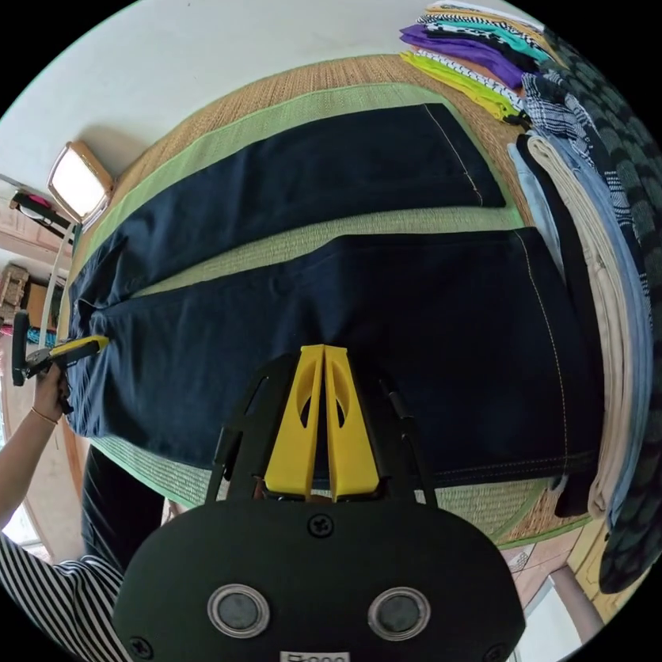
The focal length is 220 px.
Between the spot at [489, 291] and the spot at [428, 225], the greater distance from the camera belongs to the spot at [428, 225].
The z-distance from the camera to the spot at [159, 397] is 202 mm.
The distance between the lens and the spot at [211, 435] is 177 mm.
